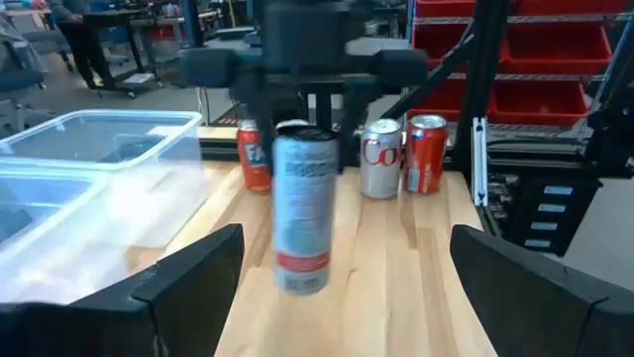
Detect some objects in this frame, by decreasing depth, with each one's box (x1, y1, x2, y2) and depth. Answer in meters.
red plastic bin: [147, 25, 185, 41]; 4.582 m
office chair: [0, 41, 54, 135]; 3.134 m
red plastic bin: [412, 25, 508, 72]; 2.209 m
red plastic bin: [489, 81, 587, 128]; 2.185 m
red plastic bin: [501, 23, 612, 74]; 2.106 m
black drawer cabinet: [504, 178, 601, 256]; 0.607 m
silver soda can: [360, 119, 402, 198]; 0.492 m
red soda can: [403, 115, 448, 193]; 0.491 m
clear plastic bin: [0, 110, 207, 247]; 0.392 m
clear plastic bin: [0, 168, 113, 302]; 0.283 m
silver soda can: [272, 125, 338, 295]; 0.259 m

